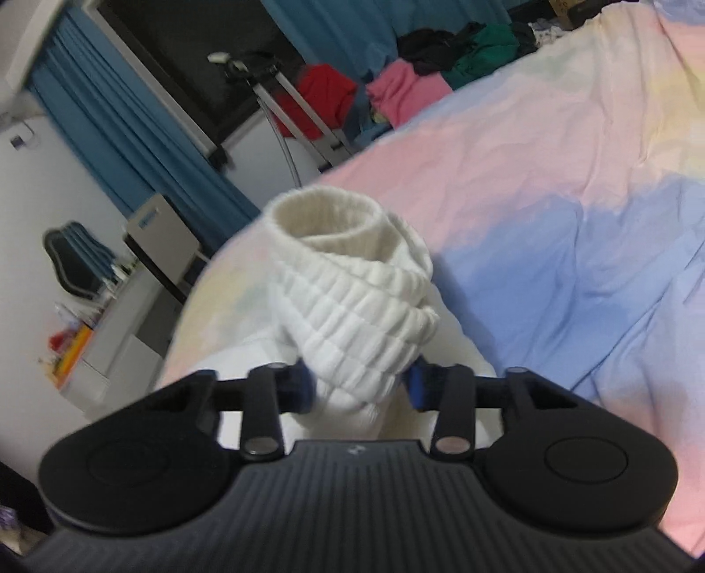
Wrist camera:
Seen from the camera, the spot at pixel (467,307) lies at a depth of 24.8 cm.
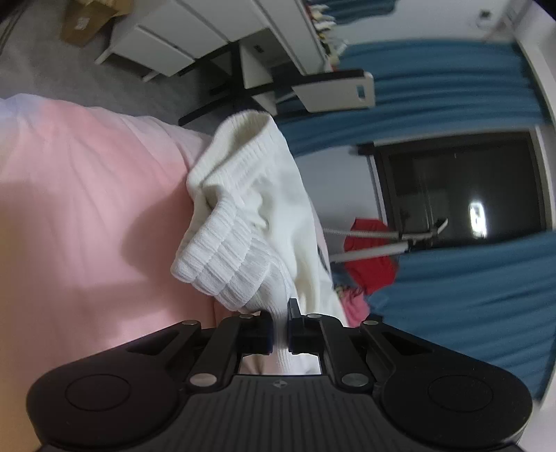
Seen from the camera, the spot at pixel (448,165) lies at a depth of 147.0 cm.
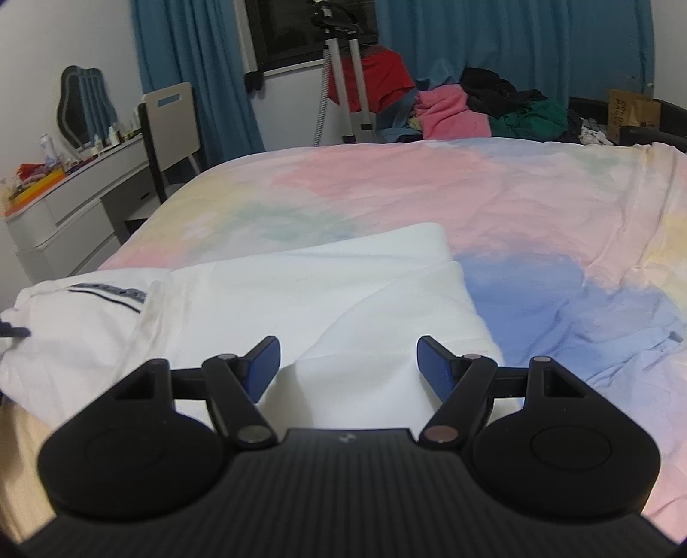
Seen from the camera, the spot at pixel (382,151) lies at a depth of 58.9 cm.
